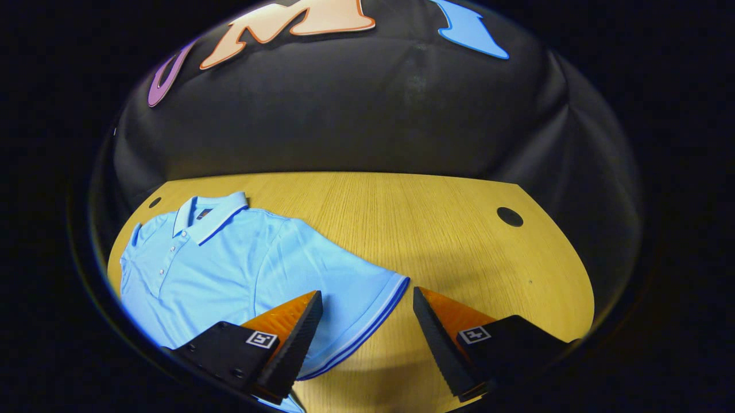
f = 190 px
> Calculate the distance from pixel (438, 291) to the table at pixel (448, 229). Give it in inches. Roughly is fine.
4 inches
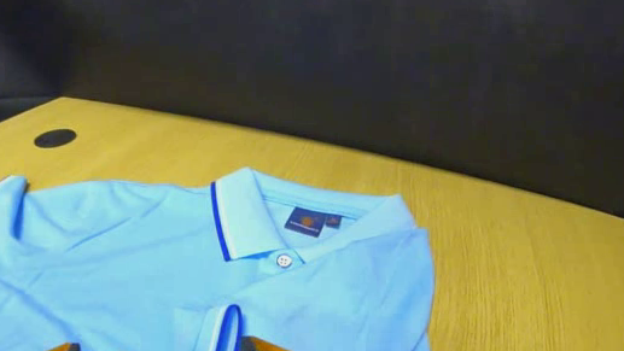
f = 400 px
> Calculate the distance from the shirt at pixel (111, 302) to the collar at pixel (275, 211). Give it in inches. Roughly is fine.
6 inches
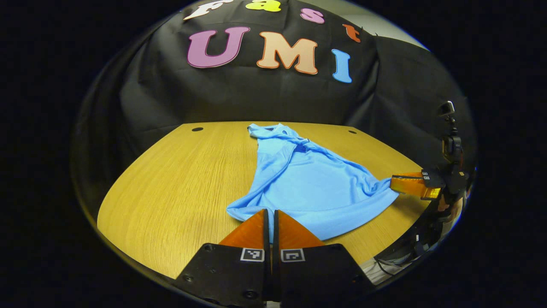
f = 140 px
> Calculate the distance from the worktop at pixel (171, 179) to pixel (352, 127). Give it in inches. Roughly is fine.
38 inches
